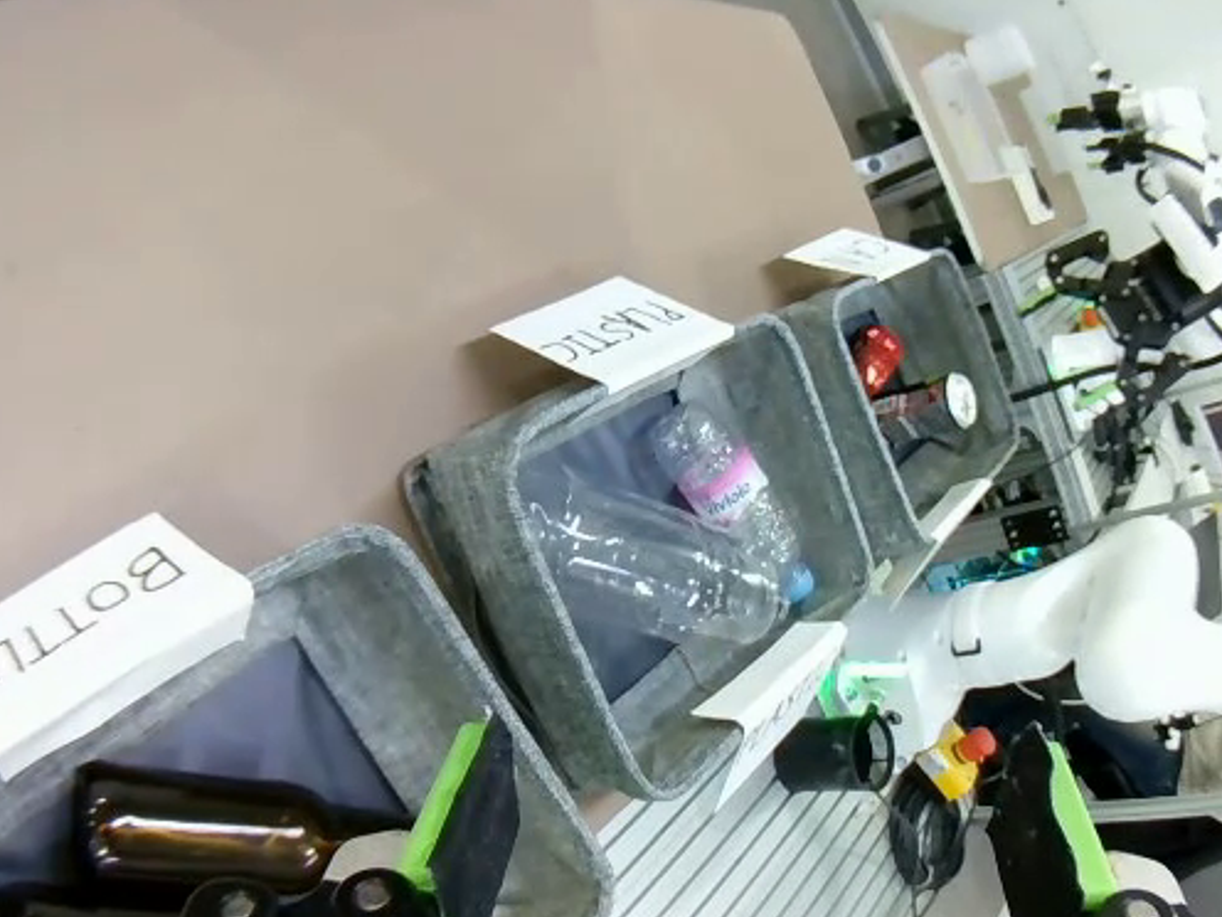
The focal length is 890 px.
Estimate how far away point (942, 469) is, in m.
0.908
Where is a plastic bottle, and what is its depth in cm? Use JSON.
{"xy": [723, 484], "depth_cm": 66.7}
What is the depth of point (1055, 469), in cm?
188.1
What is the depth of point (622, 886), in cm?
73.1
